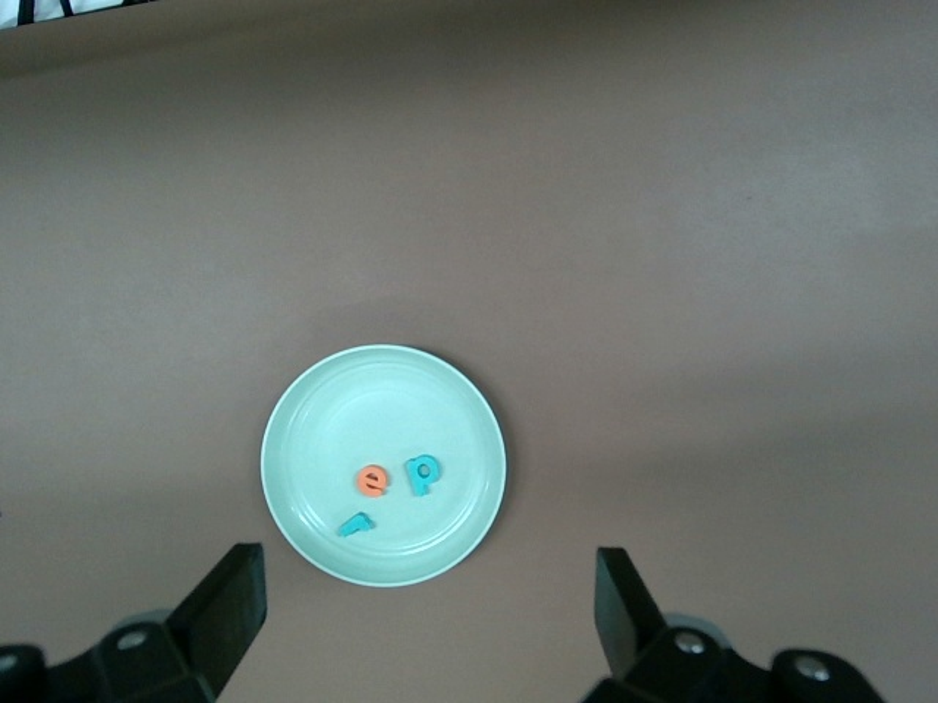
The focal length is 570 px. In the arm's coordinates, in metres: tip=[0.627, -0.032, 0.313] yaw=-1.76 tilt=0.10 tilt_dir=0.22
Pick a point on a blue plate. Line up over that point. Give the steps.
Blue plate: pixel (386, 406)
Going straight down, the gripper lands at: (471, 417)
Offset right in the picture ≈ -0.071 m
Offset up in the picture ≈ 0.010 m
Picture right, in the arm's axes = (cos(yaw), sin(yaw)) = (cos(-1.76), sin(-1.76)) = (-0.188, -0.982)
Picture up, in the arm's axes = (-sin(yaw), cos(yaw)) = (0.982, -0.188)
Move = offset right · picture right + offset up · picture up = -0.071 · (-0.188, -0.982) + 0.010 · (0.982, -0.188) = (0.023, 0.068) m
New position = tip + move = (0.627, -0.032) + (0.023, 0.068) = (0.650, 0.036) m
Distance to move = √(0.023² + 0.068²) = 0.072 m
Lined up to begin with (within 0.02 m)? 0.072 ≥ 0.02, so no
